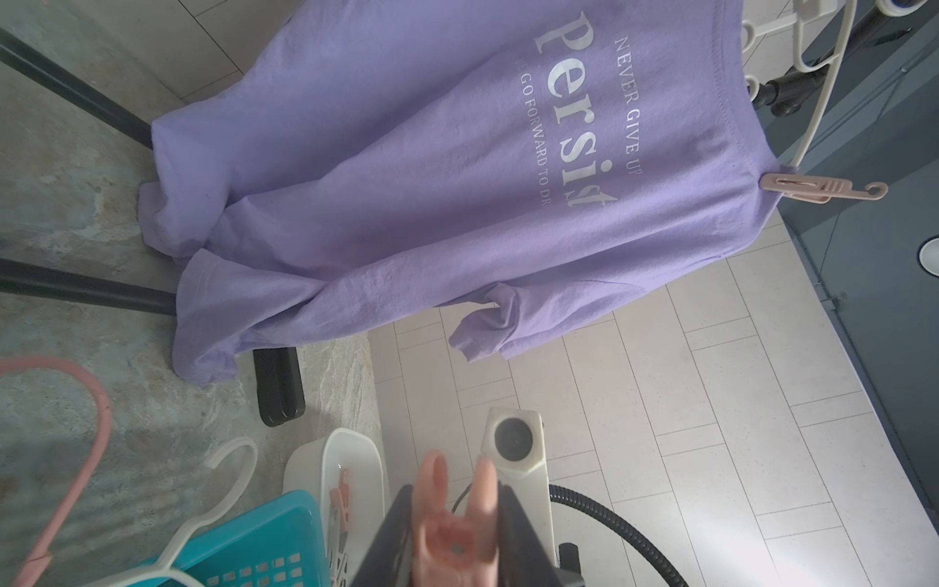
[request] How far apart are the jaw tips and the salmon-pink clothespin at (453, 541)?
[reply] I'd put it at 2 cm.
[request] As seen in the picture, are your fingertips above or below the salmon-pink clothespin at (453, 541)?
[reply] The fingertips appear above the salmon-pink clothespin at (453, 541) in the picture.
